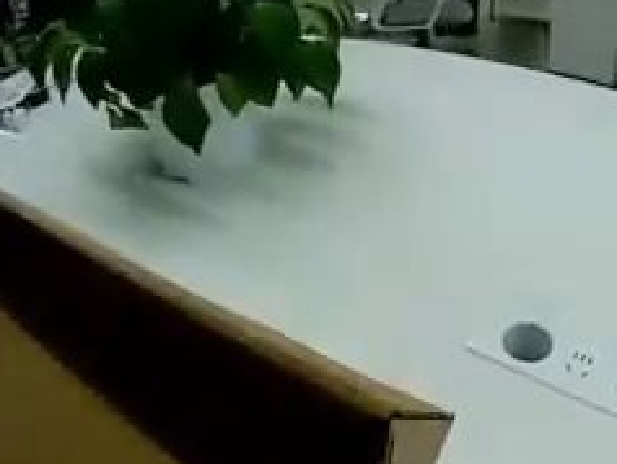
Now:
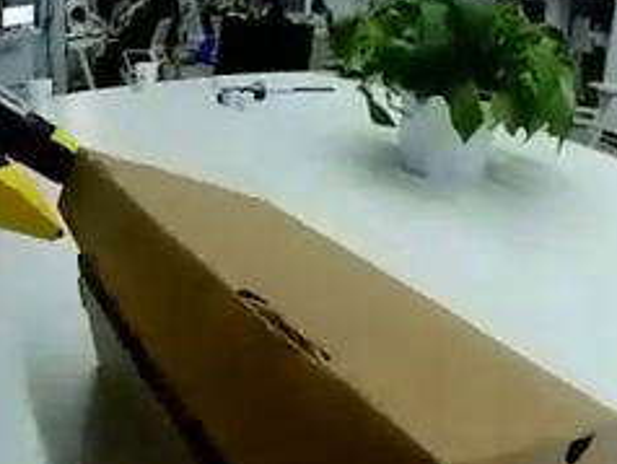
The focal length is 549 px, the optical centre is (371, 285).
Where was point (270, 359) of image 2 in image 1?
moved
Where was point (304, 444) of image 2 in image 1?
moved
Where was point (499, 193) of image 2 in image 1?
[280, 174]
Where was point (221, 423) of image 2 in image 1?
moved
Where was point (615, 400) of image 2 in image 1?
out of view
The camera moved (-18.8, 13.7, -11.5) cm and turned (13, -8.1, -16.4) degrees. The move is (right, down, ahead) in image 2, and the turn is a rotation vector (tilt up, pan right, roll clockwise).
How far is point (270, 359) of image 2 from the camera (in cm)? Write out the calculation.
Match in image 1: it moved, so can't triangulate
Depth ≈ 12.8 cm
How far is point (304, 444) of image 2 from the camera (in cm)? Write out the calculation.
Match in image 1: it moved, so can't triangulate
Depth ≈ 11.5 cm
